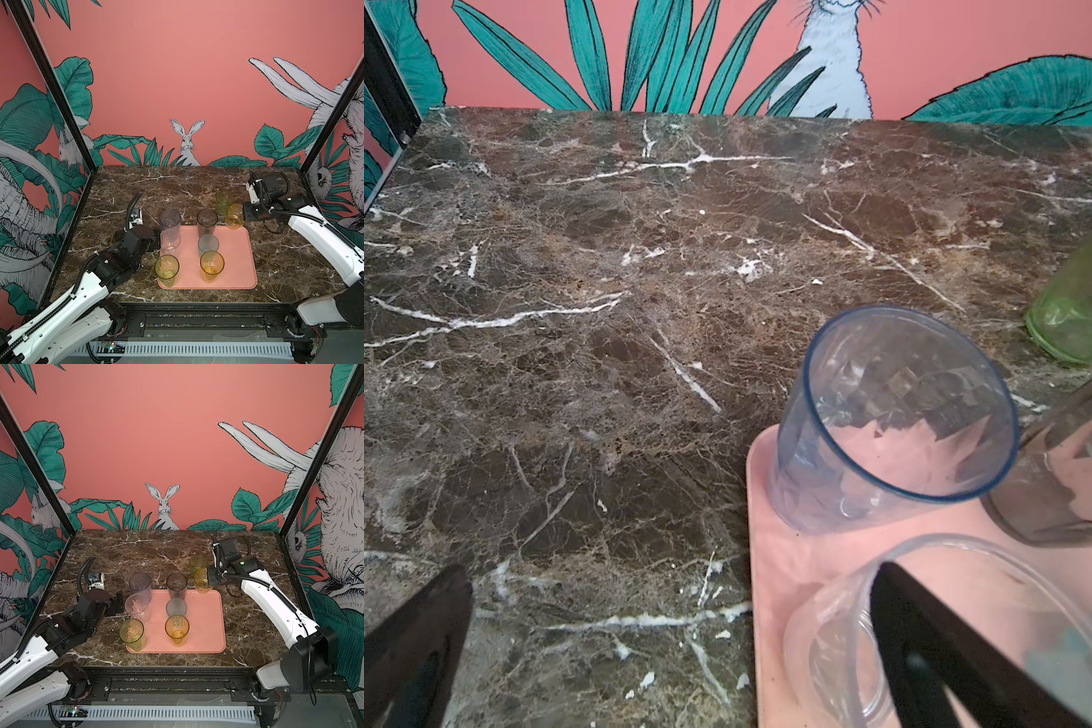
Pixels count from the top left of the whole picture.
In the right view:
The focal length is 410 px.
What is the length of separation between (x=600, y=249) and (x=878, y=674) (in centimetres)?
36.6

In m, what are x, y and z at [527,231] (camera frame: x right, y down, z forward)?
(-0.204, -0.125, 0.386)

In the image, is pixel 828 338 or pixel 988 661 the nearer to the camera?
pixel 988 661

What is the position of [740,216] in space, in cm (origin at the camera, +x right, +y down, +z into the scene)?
(1.0, -14.4, 42.9)

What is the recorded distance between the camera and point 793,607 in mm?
264

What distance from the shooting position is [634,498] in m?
0.282

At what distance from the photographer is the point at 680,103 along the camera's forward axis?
1.673 feet

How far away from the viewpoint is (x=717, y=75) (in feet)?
1.613

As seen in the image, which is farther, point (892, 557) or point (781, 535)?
point (781, 535)

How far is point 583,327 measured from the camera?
34.1cm

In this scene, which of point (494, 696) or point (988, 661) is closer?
point (988, 661)

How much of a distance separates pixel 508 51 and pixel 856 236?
446mm

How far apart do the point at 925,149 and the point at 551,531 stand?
1.786 feet

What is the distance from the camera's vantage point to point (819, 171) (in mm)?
476

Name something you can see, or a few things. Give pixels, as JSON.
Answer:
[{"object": "clear glass", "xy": [839, 630]}]

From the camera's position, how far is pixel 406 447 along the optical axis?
0.896 ft

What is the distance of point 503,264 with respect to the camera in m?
0.363

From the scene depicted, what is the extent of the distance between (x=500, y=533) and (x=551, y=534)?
0.034 meters
